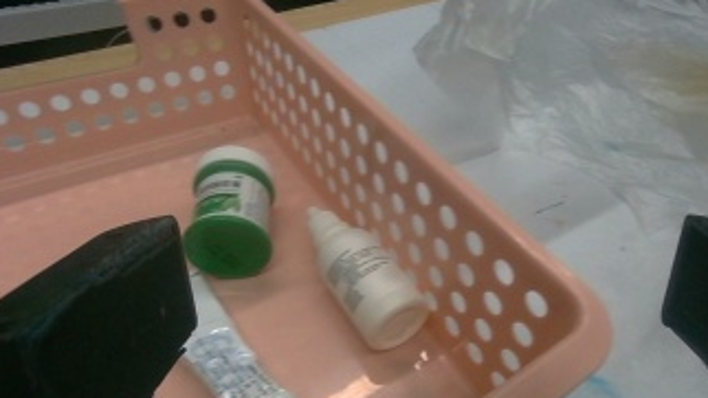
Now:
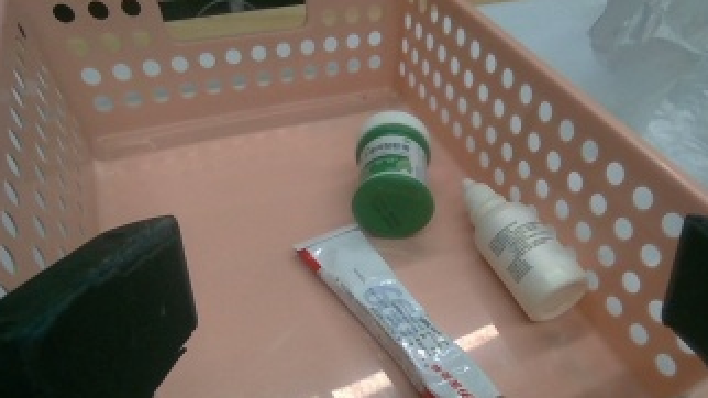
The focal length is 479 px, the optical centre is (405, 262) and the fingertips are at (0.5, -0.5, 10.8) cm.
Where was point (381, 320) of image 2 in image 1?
[204, 374]
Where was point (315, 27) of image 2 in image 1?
[150, 64]
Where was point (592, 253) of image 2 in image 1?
[425, 274]
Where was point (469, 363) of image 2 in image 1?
out of view
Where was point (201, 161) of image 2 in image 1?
[45, 215]
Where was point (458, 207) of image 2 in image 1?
[312, 236]
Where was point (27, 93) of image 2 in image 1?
out of view
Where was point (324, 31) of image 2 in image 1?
[162, 67]
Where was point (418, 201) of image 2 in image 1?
[252, 239]
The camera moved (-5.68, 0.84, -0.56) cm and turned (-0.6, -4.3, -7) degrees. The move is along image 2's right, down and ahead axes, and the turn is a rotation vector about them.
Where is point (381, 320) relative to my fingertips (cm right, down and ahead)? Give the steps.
In image 1: (204, 374)
Lens distortion: small
With the camera's turn undone = (204, 374) rotated by (0.6, 4.3, 7) degrees = (234, 343)
Parallax in x = 234 − 381 = -147 px
Pixels from centre = 234 − 405 = -171 px
Depth = (focal length × move right − pixels from centre × move ahead) / parallax = (479 × (-5.68) − (-171) × (-0.56)) / (-147) = (-2720.72 − 95.76) / (-147) = -2816.48 / (-147) = 19.2 cm
Right of the camera = (x − centre x) × depth / focal length = (381 − 405) × 19.2 / 479 = -1.0 cm
Down from the camera = (y − centre y) × depth / focal length = (320 − 262) × 19.2 / 479 = 2.3 cm
From the fingertips = (right, down, depth) − fingertips = (-1.0, 2.3, 19.2) − (0.5, -0.5, 10.8) = (-1.5, 2.8, 8.4) cm
Between the fingers? no
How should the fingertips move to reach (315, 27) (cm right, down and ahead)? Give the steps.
In image 1: (150, 64)
Lens distortion: small
With the camera's turn undone = (150, 64) rotated by (0.6, 4.3, 7) degrees = (218, 38)
Parallax in x = 218 − 315 = -97 px
Pixels from centre = 218 − 405 = -187 px
Depth = (focal length × move right − pixels from centre × move ahead) / parallax = (479 × (-5.68) − (-187) × (-0.56)) / (-97) = (-2720.72 − 104.72) / (-97) = -2825.44 / (-97) = 29.1 cm
Right of the camera = (x − centre x) × depth / focal length = (315 − 405) × 29.1 / 479 = -5.5 cm
Down from the camera = (y − centre y) × depth / focal length = (27 − 262) × 29.1 / 479 = -14.3 cm
From the fingertips = (right, down, depth) − fingertips = (-5.5, -14.3, 29.1) − (0.5, -0.5, 10.8) = (-6.0, -13.8, 18.3) cm
Between the fingers? no
